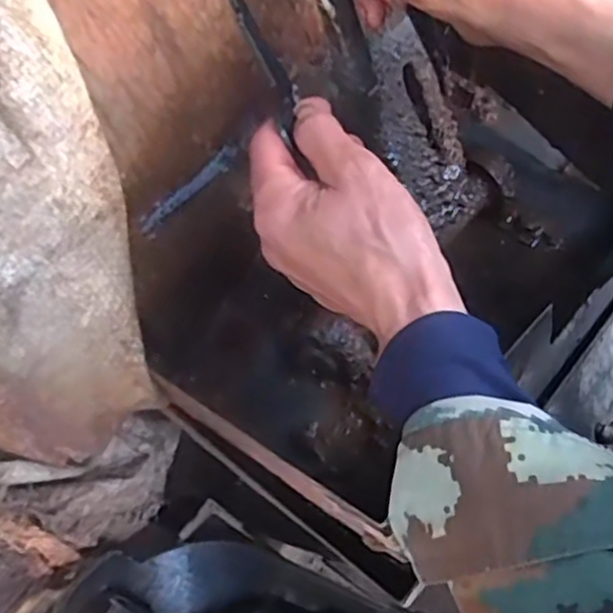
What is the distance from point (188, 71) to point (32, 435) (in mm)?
228

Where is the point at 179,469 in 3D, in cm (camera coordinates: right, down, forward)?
(-10.6, 15.2, 65.5)

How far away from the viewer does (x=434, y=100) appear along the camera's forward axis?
1.683ft

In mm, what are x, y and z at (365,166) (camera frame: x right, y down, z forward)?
(30, -62, 318)

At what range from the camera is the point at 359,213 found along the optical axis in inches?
12.16

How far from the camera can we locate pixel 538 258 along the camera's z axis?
0.589 metres

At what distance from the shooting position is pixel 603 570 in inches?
8.67

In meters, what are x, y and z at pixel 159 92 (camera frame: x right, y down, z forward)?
(-0.071, -0.112, 0.407)

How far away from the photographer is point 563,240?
1.918ft

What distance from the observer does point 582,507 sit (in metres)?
0.233

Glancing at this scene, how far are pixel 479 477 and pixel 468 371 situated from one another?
0.046 m

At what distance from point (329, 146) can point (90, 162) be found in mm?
115

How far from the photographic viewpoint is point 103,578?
21.54 inches

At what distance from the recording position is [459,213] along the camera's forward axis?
0.574 m

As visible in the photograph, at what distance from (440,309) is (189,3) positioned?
9.17 inches

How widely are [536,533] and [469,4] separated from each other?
0.233 meters

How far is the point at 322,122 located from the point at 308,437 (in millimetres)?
285

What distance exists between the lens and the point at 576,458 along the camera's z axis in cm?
25.2

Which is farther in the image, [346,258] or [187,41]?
[187,41]
